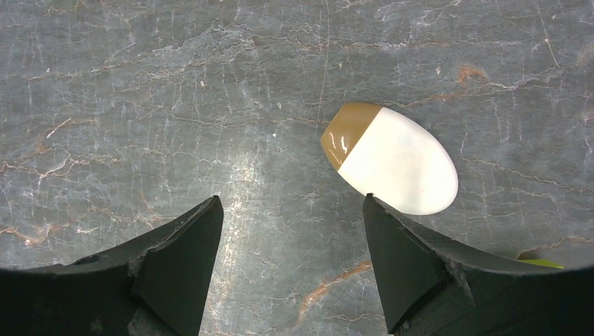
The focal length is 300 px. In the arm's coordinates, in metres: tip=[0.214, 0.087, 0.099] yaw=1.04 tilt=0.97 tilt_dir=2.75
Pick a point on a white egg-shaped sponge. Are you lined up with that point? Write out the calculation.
White egg-shaped sponge: pixel (392, 161)
Where the gripper would land if it went straight down: (317, 197)
Gap right in the image: about 0.055 m
Gap up in the image: about 0.025 m
Image right, in the arm's axes = (cos(yaw), sin(yaw)) = (cos(1.04), sin(1.04)) = (0.506, 0.862)
Image up, in the arm's axes = (-sin(yaw), cos(yaw)) = (-0.862, 0.506)
Move = gap right * image right + gap up * image up = 0.055 * (0.506, 0.862) + 0.025 * (-0.862, 0.506) = (0.006, 0.060) m
Target = tip + move = (0.214, 0.087) + (0.006, 0.060) = (0.220, 0.147) m
Distance to move = sqrt(0.006^2 + 0.060^2) = 0.060 m
Lined up (within 0.02 m)? 0.060 >= 0.02, so no
